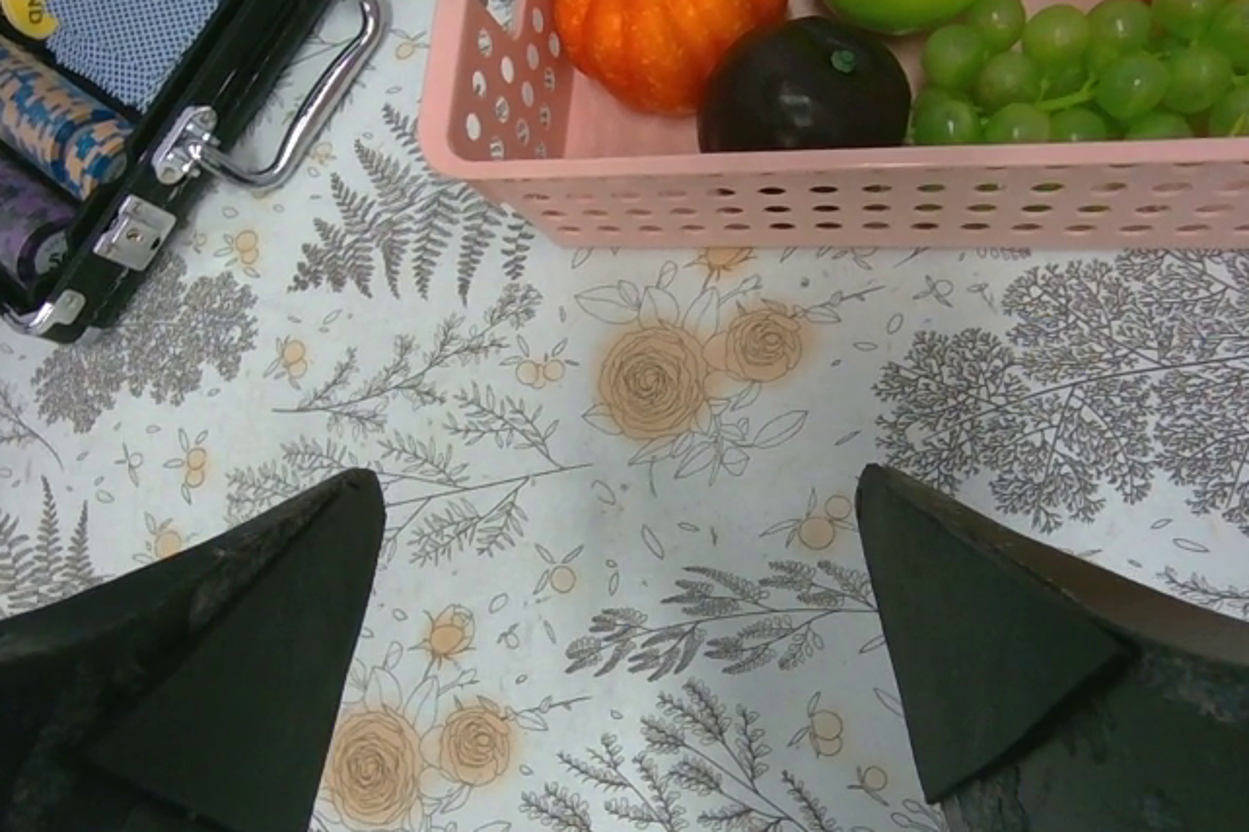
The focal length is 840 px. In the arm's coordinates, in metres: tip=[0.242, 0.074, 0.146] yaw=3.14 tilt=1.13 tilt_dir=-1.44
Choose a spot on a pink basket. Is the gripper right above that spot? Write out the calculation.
Pink basket: pixel (594, 170)
Spot straight below the gripper: (741, 532)
Offset right in the image ~ -0.024 m
Offset up in the image ~ 0.095 m
Image right, in the arm's axes = (cos(yaw), sin(yaw)) = (cos(3.14), sin(3.14)) = (-1.000, 0.002)
Image up, in the arm's axes = (-sin(yaw), cos(yaw)) = (-0.002, -1.000)
Move = offset right * image right + offset up * image up = -0.024 * (-1.000, 0.002) + 0.095 * (-0.002, -1.000) = (0.024, -0.095) m
Goal = tip + move = (0.242, 0.074) + (0.024, -0.095) = (0.266, -0.021) m
Distance to move = sqrt(0.024**2 + (-0.095)**2) = 0.098 m
Lined up (within 0.02 m)? 0.098 >= 0.02, so no
